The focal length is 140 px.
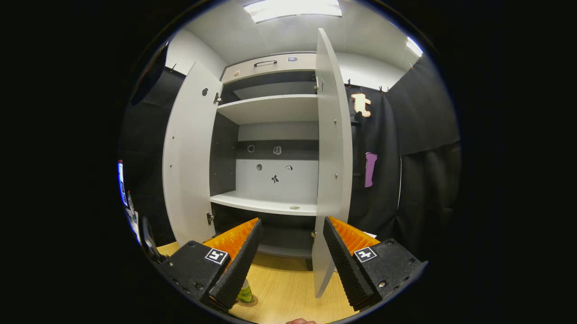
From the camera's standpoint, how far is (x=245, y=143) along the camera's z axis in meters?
0.818

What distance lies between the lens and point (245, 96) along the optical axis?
2.243 ft

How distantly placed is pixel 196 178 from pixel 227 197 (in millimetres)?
200

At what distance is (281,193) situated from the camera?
31.00 inches

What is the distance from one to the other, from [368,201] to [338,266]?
3.119 feet

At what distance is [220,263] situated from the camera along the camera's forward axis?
58 mm

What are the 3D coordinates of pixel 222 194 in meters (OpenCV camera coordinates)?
(-0.369, 0.134, 0.679)

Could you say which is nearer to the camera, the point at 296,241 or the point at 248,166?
the point at 296,241

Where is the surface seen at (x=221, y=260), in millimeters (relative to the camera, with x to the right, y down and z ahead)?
(-44, 65, 61)

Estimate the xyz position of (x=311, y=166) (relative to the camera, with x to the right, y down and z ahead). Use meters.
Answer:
(0.126, -0.038, 0.748)

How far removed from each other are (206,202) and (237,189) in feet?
0.975

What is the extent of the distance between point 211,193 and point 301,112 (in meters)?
0.633

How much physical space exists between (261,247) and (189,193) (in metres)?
0.401

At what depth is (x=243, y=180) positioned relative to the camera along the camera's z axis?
0.835m

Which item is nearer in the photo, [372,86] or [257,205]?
[257,205]

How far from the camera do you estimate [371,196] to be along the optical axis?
2.772 feet

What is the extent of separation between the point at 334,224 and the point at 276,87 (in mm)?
756

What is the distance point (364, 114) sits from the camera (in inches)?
31.72

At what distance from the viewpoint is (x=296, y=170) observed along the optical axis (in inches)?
30.18

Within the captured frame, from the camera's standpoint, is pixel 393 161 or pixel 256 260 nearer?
pixel 256 260

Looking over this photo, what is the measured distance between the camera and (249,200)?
2.016 feet
